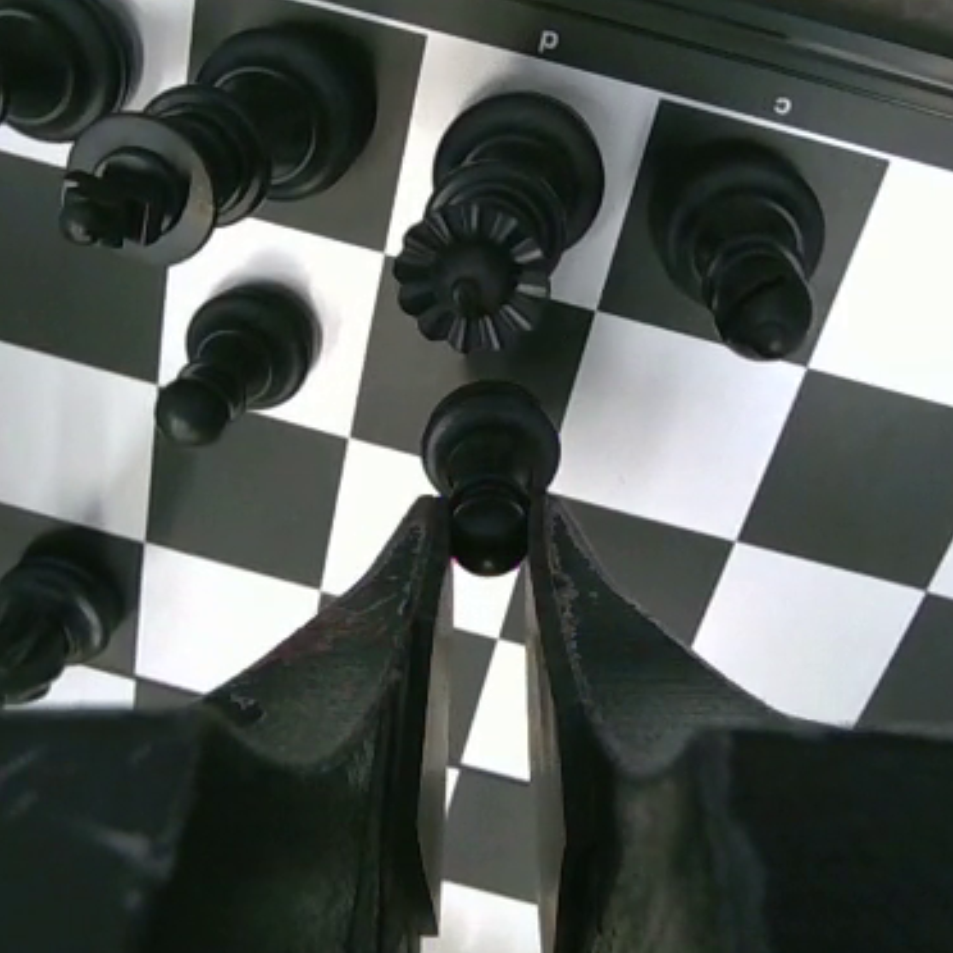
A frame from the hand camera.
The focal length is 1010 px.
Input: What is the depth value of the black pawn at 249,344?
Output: 16.0 cm
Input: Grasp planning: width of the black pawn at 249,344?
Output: 1.8 cm
